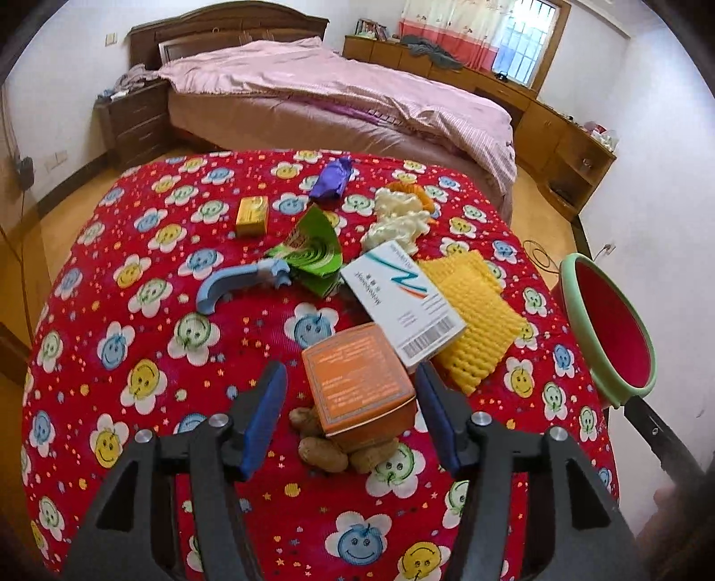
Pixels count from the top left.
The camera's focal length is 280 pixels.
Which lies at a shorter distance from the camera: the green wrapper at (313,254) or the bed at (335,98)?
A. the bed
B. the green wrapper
B
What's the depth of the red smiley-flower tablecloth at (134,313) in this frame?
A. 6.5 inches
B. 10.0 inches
A
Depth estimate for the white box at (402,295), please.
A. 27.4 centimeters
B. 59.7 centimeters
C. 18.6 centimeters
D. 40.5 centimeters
C
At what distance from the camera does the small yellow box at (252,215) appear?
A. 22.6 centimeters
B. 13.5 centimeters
A
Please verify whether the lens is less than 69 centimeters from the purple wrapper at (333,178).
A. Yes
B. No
A
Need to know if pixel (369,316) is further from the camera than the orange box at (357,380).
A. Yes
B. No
A
